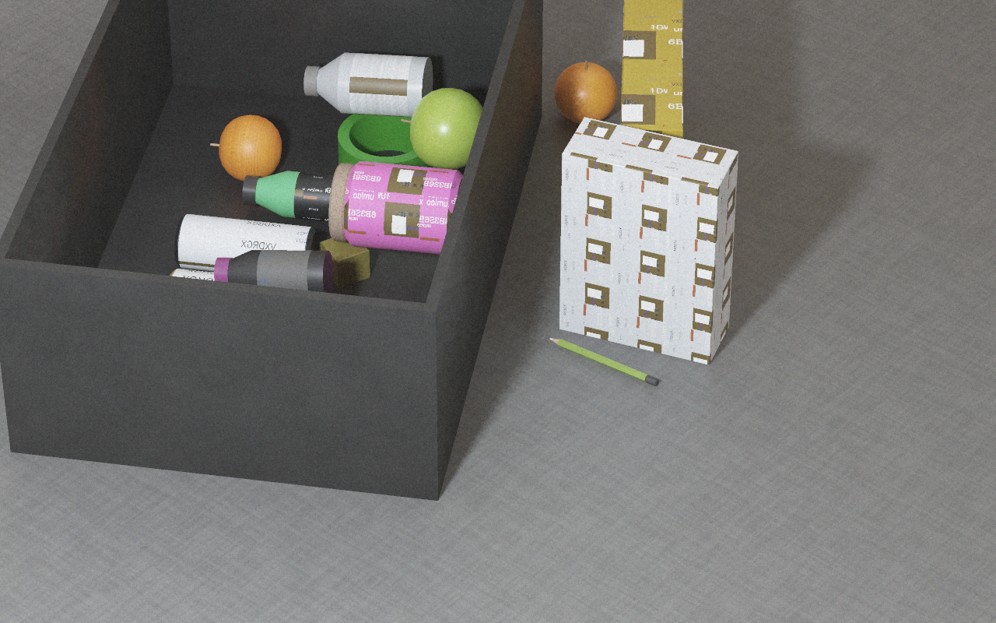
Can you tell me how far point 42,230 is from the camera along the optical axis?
10.527ft

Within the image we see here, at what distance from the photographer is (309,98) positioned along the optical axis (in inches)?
143.69

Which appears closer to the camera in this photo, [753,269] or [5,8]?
[753,269]

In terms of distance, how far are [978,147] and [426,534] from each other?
807mm

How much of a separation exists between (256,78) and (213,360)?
1.996ft

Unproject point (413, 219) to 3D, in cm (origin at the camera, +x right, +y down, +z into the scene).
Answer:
(-8.0, -8.8, 333.6)

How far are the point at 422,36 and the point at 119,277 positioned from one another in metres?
0.622

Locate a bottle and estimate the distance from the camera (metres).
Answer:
(372,83), 3.502 metres

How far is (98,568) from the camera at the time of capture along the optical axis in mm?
3101

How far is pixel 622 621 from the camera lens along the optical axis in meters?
3.049

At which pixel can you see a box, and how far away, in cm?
(647, 239), 325.3 cm

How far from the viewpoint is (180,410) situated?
3.154m

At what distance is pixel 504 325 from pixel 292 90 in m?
0.435

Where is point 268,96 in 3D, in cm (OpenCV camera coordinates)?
(-24.0, -22.4, 365.2)

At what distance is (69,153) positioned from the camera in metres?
3.277

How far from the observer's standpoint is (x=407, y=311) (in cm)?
303.7

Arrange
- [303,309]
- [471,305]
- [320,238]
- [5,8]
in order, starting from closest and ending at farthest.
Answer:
[303,309], [471,305], [320,238], [5,8]

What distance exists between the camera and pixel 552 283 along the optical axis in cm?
341.6
